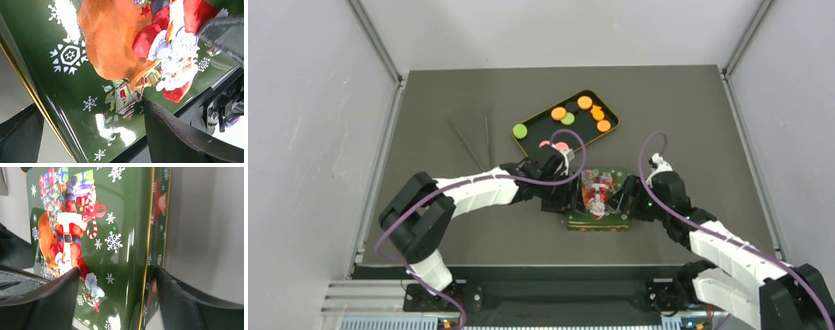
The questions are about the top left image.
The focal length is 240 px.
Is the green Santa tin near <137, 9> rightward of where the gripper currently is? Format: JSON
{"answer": true}

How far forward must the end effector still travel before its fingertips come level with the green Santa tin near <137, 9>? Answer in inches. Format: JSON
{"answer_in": 0.6}

